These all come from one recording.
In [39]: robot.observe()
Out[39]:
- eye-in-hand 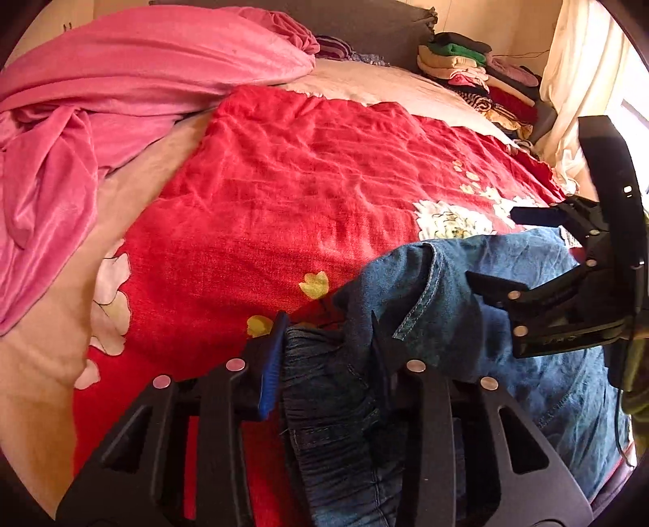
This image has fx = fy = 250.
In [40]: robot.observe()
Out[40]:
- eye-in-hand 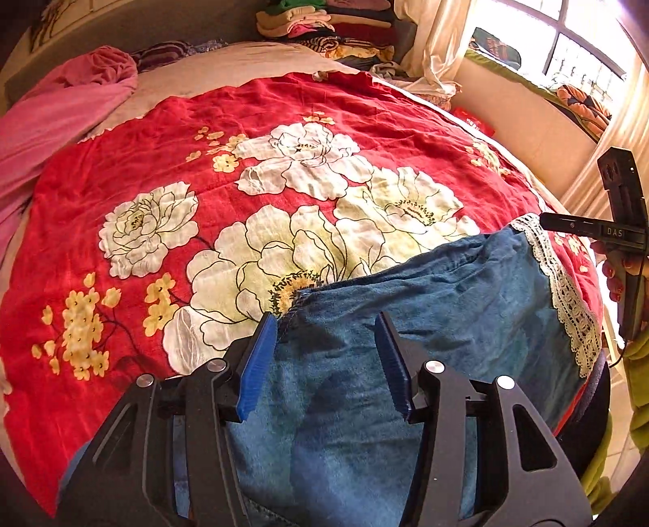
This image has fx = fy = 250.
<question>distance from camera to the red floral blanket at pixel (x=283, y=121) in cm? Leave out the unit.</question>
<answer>32.0</answer>
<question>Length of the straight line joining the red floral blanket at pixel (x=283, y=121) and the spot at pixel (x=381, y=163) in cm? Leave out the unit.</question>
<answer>15.7</answer>
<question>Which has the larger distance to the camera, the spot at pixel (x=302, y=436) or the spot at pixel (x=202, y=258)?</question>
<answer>spot at pixel (x=202, y=258)</answer>
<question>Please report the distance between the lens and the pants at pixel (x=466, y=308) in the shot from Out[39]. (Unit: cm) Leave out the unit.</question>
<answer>12.8</answer>
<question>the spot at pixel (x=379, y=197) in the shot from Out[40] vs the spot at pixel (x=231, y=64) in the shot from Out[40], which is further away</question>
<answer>spot at pixel (x=231, y=64) in the shot from Out[40]</answer>
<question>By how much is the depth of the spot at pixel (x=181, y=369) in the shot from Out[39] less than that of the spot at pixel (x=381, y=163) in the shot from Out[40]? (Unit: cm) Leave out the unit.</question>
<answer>16.6</answer>
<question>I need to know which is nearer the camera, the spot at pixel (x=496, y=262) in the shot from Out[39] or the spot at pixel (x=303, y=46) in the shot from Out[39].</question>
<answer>spot at pixel (x=496, y=262) in the shot from Out[39]</answer>
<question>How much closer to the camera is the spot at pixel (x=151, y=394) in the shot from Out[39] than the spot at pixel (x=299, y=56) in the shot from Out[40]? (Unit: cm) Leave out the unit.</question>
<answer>70.9</answer>
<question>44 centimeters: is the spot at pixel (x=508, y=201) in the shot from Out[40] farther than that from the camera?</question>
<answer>nope</answer>
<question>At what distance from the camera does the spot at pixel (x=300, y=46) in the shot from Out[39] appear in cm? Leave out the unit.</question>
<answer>62.6</answer>
